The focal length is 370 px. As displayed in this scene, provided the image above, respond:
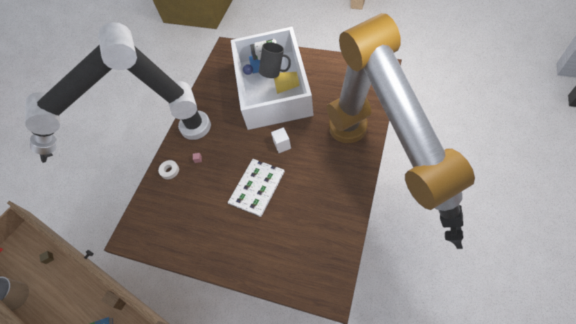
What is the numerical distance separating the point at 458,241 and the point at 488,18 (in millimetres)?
2088

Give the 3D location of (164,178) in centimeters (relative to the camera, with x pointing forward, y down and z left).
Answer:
(137.5, 6.0, 45.6)

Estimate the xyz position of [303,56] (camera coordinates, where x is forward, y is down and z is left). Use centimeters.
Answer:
(161.5, -45.7, -6.8)

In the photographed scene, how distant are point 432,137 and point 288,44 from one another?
911 mm

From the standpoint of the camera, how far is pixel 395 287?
1.68 meters

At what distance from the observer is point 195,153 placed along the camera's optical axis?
138.7cm

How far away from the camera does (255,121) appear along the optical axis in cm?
141.4

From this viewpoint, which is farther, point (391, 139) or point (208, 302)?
point (391, 139)

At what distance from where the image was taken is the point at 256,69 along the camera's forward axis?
1548 mm

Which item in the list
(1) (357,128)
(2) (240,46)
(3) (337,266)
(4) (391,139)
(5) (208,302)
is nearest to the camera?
(3) (337,266)

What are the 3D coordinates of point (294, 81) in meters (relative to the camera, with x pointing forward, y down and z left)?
(1.464, -0.316, -0.026)

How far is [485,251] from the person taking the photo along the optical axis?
1.72 m

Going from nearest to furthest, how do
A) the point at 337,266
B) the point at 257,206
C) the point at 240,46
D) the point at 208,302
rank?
the point at 337,266, the point at 257,206, the point at 240,46, the point at 208,302

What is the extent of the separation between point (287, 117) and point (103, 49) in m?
0.66

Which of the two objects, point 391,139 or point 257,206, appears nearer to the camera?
point 257,206

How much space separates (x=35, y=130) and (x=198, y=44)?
5.483 feet

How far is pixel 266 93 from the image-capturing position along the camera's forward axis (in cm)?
152.7

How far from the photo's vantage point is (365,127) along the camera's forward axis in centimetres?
134.8

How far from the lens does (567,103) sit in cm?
206.9

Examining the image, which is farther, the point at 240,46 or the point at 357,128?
the point at 240,46

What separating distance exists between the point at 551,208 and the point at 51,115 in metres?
2.12

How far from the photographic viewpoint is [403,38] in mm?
2465

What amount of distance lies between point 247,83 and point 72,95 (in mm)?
661
